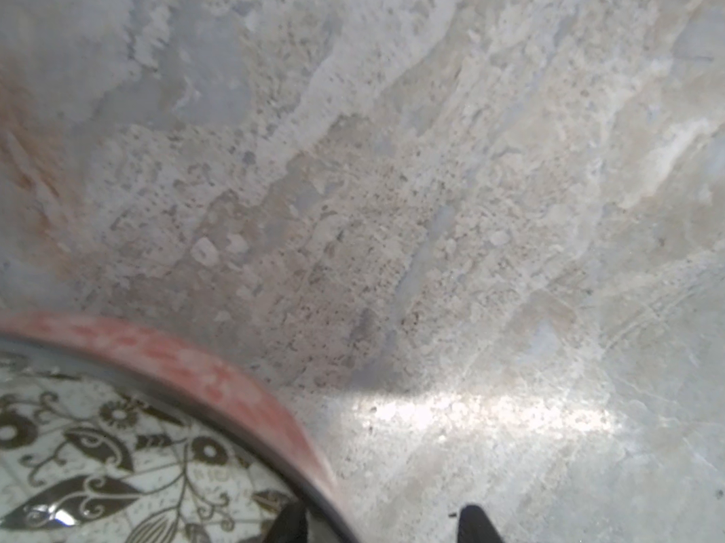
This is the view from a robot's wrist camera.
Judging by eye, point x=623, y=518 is 13 centimetres from the camera.
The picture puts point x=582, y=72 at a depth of 10 centimetres.
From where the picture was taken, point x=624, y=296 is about 12 centimetres away.
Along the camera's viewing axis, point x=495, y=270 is 11 centimetres out.
